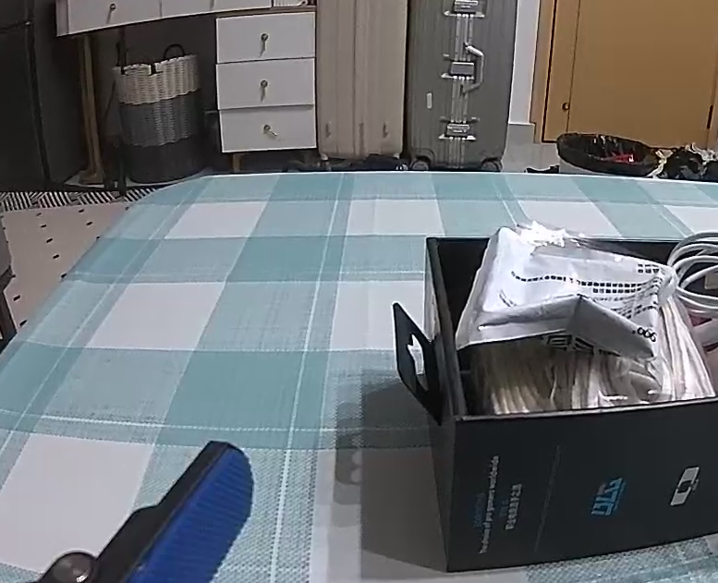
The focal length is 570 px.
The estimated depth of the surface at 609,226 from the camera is 44 cm.
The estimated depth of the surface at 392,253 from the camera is 41 cm.
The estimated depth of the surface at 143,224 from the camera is 47 cm.
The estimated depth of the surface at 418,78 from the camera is 178 cm.
